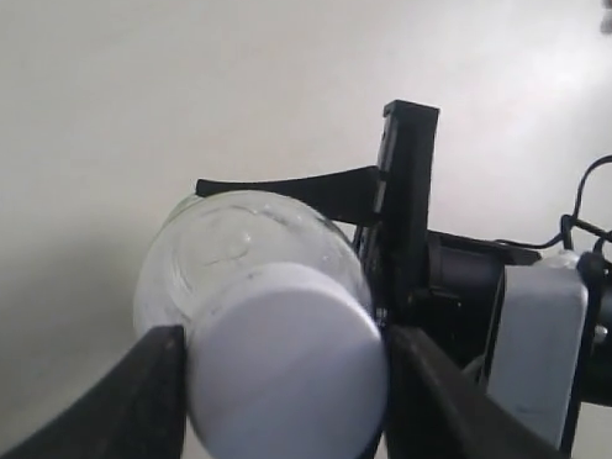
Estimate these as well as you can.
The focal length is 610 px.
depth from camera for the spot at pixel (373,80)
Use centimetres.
roughly 43.4 centimetres
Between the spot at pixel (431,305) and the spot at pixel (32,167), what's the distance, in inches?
roughly 8.6 inches
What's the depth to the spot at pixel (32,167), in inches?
roughly 12.4 inches
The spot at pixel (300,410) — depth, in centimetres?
roughly 10.0 centimetres
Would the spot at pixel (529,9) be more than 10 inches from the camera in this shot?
yes
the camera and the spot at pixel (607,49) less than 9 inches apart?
no
